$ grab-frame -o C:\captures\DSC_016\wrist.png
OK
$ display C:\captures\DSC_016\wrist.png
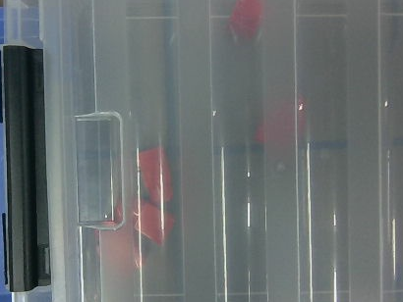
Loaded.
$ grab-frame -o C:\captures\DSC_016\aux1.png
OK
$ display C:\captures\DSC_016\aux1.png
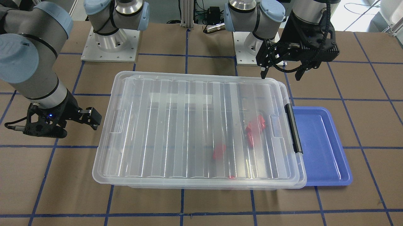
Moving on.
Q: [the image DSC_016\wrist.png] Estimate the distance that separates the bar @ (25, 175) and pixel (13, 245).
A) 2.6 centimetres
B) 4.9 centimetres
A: B)
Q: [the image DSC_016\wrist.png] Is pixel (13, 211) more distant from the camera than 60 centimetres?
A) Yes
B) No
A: B)
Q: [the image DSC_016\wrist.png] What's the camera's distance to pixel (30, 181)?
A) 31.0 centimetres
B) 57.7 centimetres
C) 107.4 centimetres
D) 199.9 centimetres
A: A)
